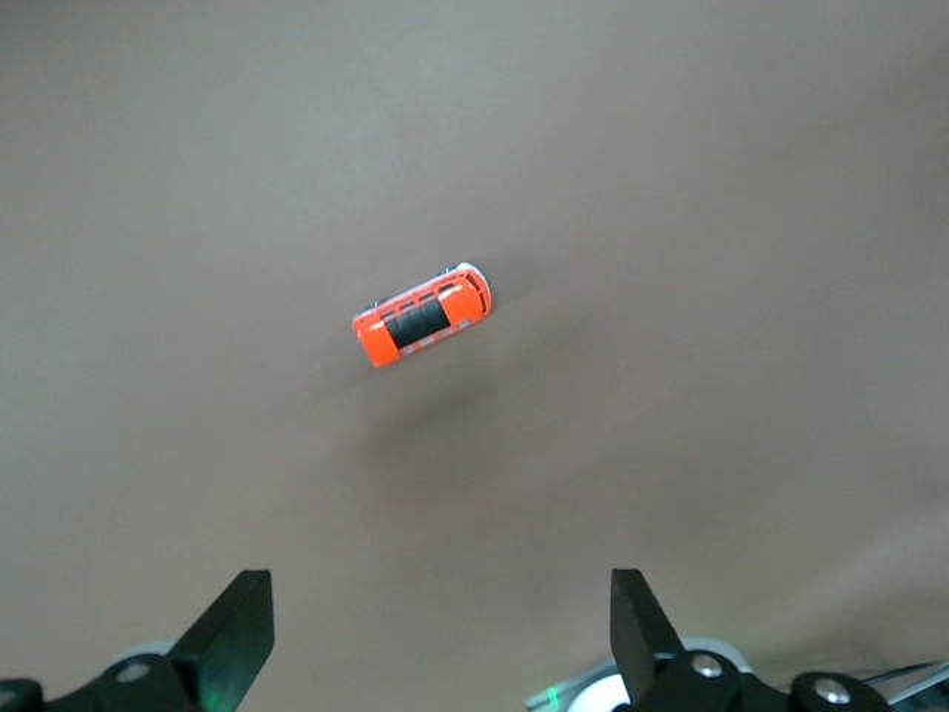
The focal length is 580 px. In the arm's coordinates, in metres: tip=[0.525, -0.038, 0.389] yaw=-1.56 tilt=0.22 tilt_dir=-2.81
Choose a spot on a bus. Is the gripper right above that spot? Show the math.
Bus: at (421, 316)
Where the gripper would land: (438, 319)
Offset right in the image ≈ -0.014 m
Offset up in the image ≈ 0.003 m
Image right, in the arm's axes = (cos(yaw), sin(yaw)) = (cos(-1.56), sin(-1.56)) = (0.011, -1.000)
Image up, in the arm's axes = (-sin(yaw), cos(yaw)) = (1.000, 0.011)
Move = offset right * image right + offset up * image up = -0.014 * (0.011, -1.000) + 0.003 * (1.000, 0.011) = (0.003, 0.014) m
Goal = tip + move = (0.525, -0.038) + (0.003, 0.014) = (0.528, -0.024) m
Length of the move = sqrt(0.003^2 + 0.014^2) = 0.014 m
Lined up (within 0.02 m)? 0.014 < 0.02, so yes
